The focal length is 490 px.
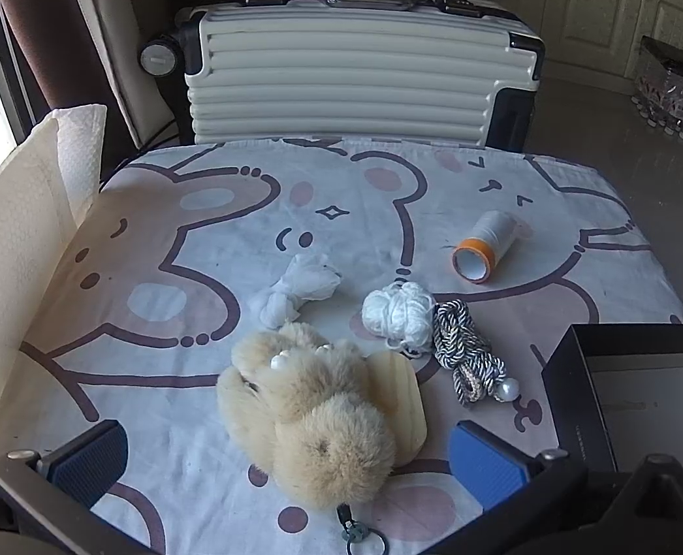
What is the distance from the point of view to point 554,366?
38.0 centimetres

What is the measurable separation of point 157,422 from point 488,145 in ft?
1.89

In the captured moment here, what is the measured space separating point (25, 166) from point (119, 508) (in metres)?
0.35

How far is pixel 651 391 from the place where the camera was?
0.39 m

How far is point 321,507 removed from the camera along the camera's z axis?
0.959ft

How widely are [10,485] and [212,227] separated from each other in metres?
0.48

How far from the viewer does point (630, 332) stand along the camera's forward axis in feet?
1.22

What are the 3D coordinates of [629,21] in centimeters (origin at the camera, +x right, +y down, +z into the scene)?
(95.9, -84.0, 122.3)

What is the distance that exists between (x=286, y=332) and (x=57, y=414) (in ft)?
0.71

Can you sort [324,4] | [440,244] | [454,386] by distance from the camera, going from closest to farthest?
[454,386] → [440,244] → [324,4]

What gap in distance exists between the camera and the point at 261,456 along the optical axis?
30.8cm

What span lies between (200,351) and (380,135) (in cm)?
40.8

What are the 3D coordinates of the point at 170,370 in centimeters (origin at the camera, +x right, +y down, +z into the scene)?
(-14.7, 8.0, 39.7)

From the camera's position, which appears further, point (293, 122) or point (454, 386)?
point (293, 122)

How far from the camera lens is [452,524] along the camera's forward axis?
0.31 m

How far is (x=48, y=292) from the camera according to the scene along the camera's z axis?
1.532 ft

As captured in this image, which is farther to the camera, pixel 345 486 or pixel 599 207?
pixel 599 207

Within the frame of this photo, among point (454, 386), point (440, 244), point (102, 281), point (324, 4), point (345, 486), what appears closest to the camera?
point (345, 486)

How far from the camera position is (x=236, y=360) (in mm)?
347

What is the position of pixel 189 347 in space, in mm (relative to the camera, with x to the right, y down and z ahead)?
(-135, 61, 415)

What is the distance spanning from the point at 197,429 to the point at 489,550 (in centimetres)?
33.5

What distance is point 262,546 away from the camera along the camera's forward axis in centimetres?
29.7

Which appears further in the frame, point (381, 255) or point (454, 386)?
point (381, 255)
